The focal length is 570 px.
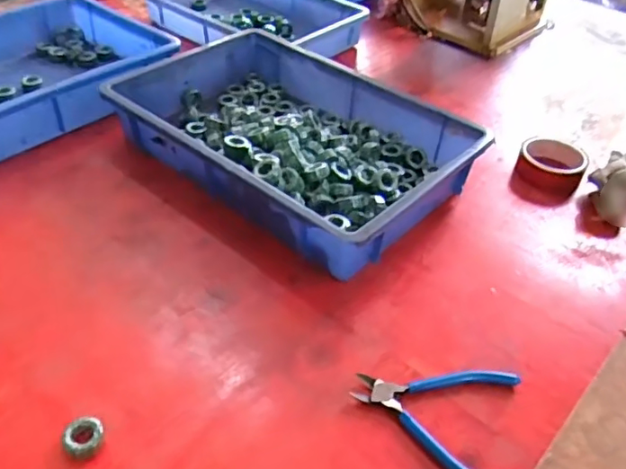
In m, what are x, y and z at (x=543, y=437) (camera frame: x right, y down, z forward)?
(0.197, 0.173, 0.491)

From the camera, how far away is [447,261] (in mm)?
651

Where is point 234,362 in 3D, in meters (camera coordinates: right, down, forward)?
(-0.074, 0.120, 0.537)

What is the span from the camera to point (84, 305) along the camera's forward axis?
0.574 m

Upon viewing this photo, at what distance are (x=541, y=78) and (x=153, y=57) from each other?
2.305 ft

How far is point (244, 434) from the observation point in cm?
48.5

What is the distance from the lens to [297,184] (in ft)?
2.129

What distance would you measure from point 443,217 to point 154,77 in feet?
1.462

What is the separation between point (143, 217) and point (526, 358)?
45.0cm

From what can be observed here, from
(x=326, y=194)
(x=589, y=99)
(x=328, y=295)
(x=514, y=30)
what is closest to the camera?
(x=328, y=295)

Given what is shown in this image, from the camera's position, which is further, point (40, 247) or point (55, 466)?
point (40, 247)

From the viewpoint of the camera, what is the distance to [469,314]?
0.597 meters

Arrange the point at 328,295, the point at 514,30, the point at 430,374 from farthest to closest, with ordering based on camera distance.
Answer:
the point at 514,30
the point at 328,295
the point at 430,374

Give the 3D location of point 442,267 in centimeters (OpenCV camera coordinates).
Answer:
(14.5, 3.7, 64.5)

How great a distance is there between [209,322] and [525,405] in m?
0.306

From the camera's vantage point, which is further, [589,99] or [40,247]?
[589,99]

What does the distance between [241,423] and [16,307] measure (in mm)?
259

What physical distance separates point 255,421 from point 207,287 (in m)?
0.163

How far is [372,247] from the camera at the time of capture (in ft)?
1.995

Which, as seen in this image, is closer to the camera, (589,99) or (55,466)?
(55,466)

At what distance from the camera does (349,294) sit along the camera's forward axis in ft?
1.977

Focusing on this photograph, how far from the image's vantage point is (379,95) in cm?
79.5

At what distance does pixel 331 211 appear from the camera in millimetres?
653
